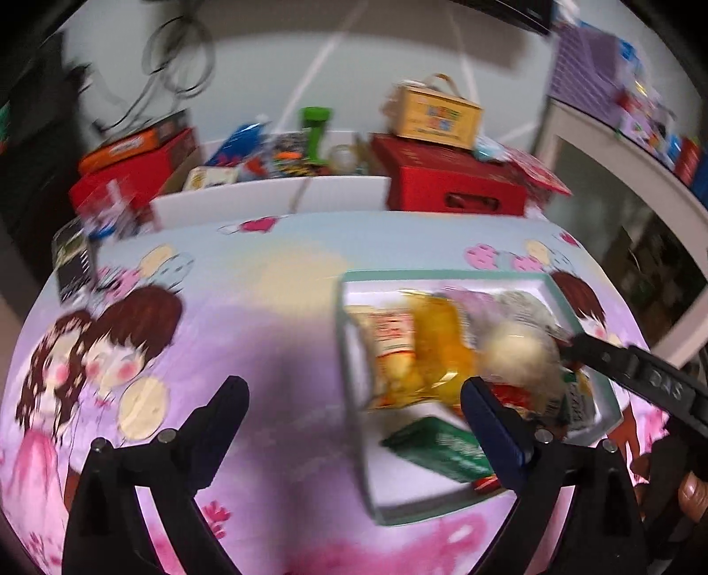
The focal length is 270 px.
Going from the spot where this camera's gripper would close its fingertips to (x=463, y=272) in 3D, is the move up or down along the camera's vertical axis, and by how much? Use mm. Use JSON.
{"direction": "up", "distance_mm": 72}

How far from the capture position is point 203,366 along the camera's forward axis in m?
0.22

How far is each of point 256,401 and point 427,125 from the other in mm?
644

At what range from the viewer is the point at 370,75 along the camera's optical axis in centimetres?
48.6

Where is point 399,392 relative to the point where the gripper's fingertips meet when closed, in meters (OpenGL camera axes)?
(0.035, -0.031, -0.062)

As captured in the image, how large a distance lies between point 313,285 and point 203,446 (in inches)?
9.35

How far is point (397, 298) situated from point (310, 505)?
8.60 inches

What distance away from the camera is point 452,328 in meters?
0.19

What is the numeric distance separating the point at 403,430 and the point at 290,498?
0.10 meters

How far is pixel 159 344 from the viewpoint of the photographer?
225mm

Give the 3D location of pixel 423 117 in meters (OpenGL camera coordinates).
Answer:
(0.162, 0.431, -0.503)

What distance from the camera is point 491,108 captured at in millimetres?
561

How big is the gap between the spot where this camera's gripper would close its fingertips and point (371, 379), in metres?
0.10

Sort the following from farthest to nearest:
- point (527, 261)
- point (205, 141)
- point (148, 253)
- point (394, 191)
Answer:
point (205, 141), point (394, 191), point (527, 261), point (148, 253)

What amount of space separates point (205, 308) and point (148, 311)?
0.258ft

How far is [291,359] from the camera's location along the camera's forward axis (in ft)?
0.77

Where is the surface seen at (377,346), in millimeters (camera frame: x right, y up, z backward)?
(20, -33, -214)

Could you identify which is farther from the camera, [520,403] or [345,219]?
[345,219]

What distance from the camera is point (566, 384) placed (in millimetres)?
199

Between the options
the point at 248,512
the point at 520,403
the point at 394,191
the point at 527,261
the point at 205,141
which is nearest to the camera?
the point at 248,512

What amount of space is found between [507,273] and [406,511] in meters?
0.29

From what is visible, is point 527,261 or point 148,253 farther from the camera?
point 527,261

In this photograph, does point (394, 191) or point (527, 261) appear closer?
point (527, 261)

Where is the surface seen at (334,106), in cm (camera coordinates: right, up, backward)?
(-4.6, 49.1, -54.4)

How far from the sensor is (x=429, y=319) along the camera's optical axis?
0.680ft

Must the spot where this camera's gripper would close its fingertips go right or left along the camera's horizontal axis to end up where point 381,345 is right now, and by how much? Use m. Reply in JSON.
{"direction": "right", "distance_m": 0.023}

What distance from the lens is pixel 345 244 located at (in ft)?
1.14
